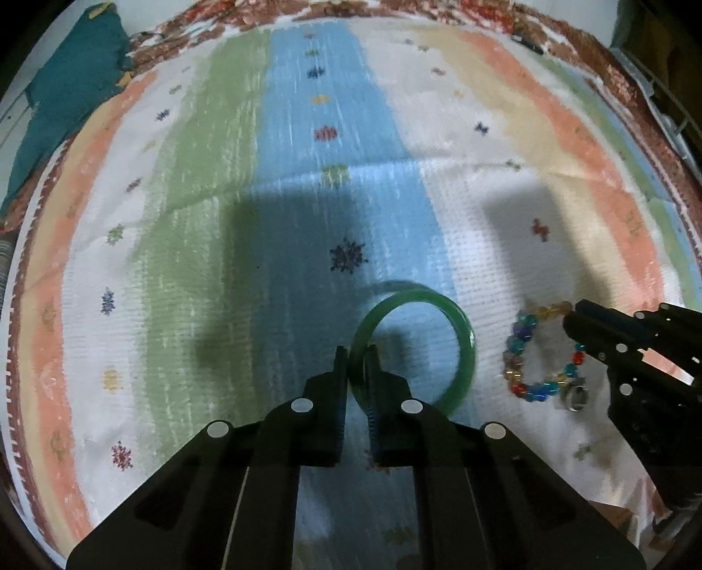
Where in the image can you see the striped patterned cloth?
[333, 131]

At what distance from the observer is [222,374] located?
0.437 ft

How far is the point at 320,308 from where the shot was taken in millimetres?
148

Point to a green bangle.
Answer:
(464,344)

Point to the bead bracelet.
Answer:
(522, 346)

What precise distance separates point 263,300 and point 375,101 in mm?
200

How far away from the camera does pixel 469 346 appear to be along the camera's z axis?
14.0 cm

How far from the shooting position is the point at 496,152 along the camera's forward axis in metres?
0.186

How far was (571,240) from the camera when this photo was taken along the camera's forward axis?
162mm

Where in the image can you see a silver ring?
[578, 396]

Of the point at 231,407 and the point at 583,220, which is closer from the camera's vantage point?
the point at 231,407

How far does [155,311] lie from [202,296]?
39 mm

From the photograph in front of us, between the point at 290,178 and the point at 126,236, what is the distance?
14.6 cm

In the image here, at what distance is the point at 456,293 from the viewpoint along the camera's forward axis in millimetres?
150

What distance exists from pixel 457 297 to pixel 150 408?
0.670 feet

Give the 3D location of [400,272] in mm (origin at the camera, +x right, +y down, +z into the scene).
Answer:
(26, -10, 154)

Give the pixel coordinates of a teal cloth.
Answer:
(62, 96)

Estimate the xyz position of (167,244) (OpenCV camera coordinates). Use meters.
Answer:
(-0.133, -0.032, 0.155)

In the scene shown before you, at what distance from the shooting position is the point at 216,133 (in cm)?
19.2

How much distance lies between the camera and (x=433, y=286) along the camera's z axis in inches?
5.95

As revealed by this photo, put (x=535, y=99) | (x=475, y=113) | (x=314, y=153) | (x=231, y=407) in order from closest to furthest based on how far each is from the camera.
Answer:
(x=231, y=407), (x=314, y=153), (x=475, y=113), (x=535, y=99)

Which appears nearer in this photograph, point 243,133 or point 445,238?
point 445,238
